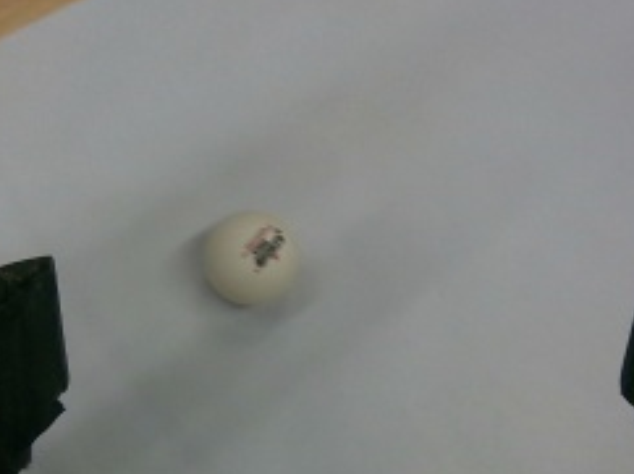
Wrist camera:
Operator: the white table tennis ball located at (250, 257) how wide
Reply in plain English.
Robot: 3.7 cm
